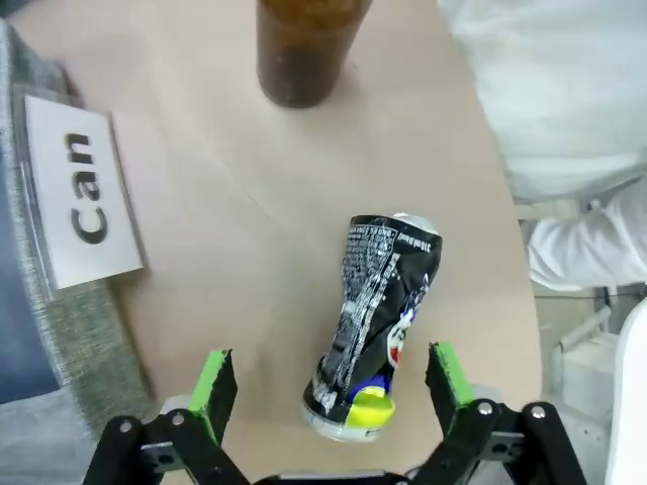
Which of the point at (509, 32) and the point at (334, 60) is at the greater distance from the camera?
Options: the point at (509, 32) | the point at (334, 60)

the point at (509, 32)

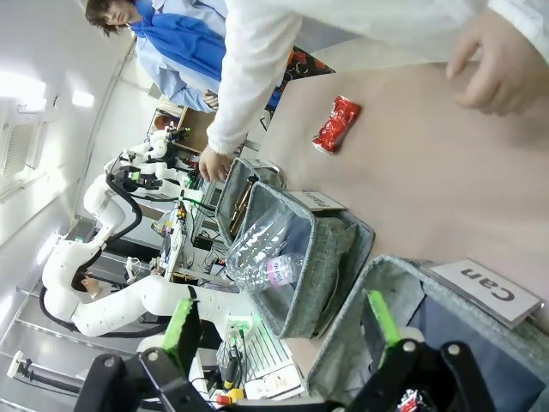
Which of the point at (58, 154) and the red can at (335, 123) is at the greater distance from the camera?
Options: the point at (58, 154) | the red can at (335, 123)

the point at (58, 154)

